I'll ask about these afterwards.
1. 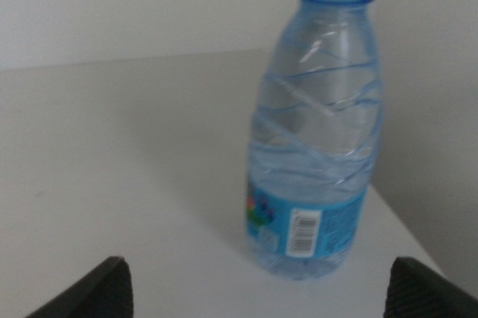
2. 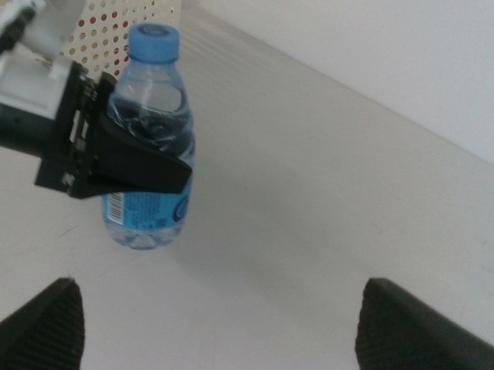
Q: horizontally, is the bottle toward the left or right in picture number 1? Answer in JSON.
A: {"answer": "right"}
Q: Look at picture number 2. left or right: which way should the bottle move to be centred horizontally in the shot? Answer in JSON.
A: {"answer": "right"}
